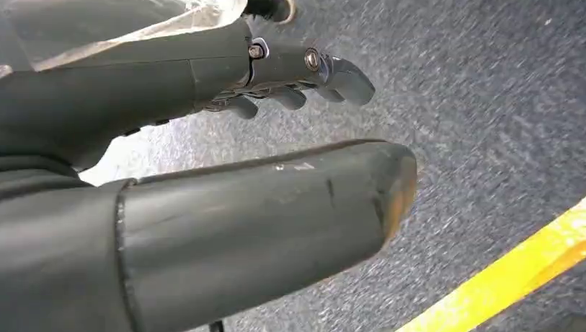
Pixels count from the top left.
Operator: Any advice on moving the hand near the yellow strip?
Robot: Keep the fingertips clear of the strip so they don't scrape it or catch its edge.
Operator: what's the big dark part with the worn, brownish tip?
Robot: the robot hand's thumb
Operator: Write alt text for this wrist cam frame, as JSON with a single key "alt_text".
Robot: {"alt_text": "Dark robot hand with its fingers and thumb extended above a speckled grey floor, with a yellow strip at the lower right."}
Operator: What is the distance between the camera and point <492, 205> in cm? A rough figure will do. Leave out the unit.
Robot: 53
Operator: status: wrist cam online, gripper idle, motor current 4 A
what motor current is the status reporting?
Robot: The status reports a motor current of 4 A.
